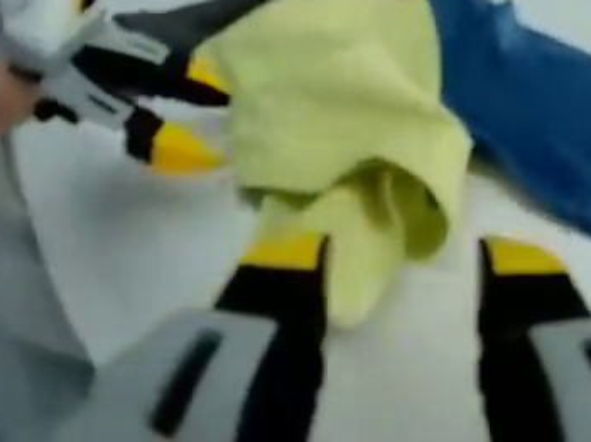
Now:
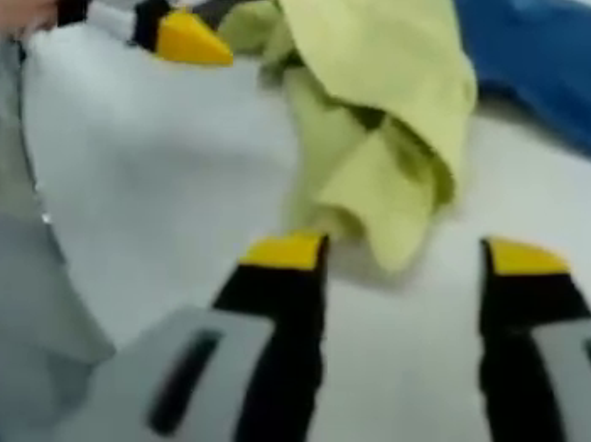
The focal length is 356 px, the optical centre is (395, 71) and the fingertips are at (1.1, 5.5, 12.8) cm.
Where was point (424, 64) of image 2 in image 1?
[403, 104]
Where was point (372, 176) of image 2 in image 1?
[337, 230]
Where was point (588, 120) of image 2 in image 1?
[563, 181]
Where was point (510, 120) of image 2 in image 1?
[485, 175]
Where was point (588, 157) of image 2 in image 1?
[559, 223]
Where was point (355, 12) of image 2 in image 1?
[340, 37]
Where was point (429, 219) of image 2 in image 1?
[398, 268]
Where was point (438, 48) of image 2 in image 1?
[418, 87]
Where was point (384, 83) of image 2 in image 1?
[361, 122]
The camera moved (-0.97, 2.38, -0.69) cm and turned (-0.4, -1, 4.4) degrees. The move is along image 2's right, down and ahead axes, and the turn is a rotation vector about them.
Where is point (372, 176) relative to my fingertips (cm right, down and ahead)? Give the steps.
Match in image 1: (337, 230)
Lens distortion: too large to triangulate
Estimated depth ≈ 15.1 cm
Right of the camera = (x - centre x) · depth / focal length = (372 - 395) · 15.1 / 356 = -1.0 cm
Down from the camera = (y - centre y) · depth / focal length = (176 - 71) · 15.1 / 356 = 4.5 cm
From the fingertips = (right, down, depth) - fingertips = (-1.0, 4.5, 15.1) - (1.1, 5.5, 12.8) = (-2.1, -1.0, 2.3) cm
Is that point where the fingertips would close? no
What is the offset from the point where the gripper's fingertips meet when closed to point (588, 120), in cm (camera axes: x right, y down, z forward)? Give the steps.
Match in image 1: (563, 181)
Lens distortion: too large to triangulate
Estimated depth ≈ 17.6 cm
Right of the camera ≈ 10.7 cm
Down from the camera ≈ 2.7 cm
From the fingertips = (right, down, depth) - fingertips = (10.7, 2.7, 17.6) - (1.1, 5.5, 12.8) = (9.6, -2.8, 4.8) cm
Is that point where the fingertips would close? no
